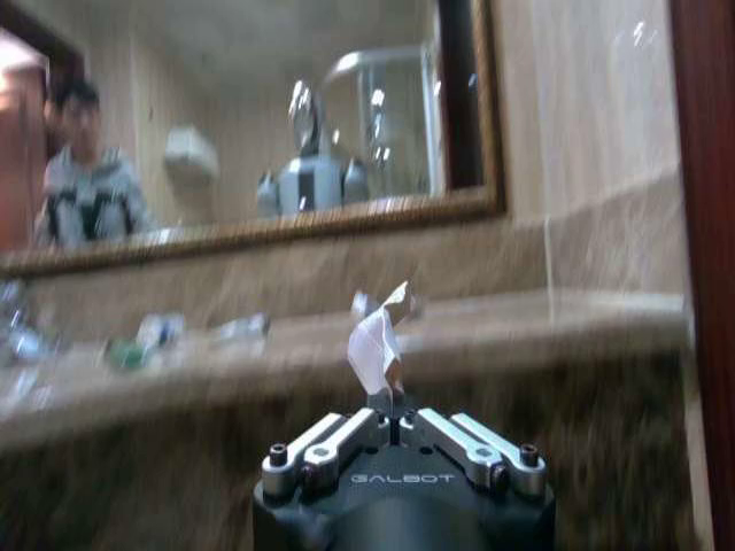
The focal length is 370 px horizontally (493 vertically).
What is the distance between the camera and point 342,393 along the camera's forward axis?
40.6 cm
